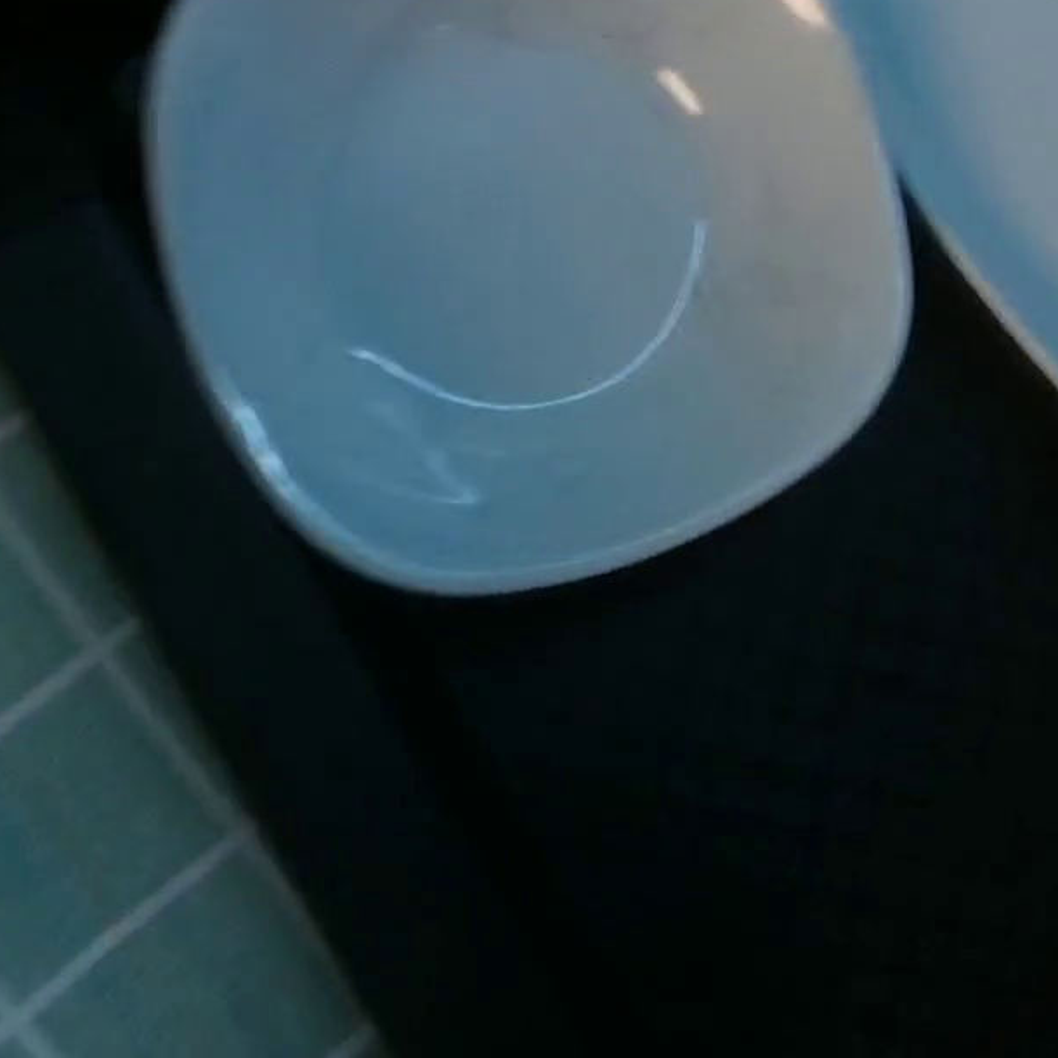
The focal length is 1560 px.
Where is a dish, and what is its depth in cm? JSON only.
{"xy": [533, 236], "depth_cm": 27.8}
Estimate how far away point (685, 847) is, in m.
0.286
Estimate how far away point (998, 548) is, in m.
0.305
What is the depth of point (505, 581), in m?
0.248
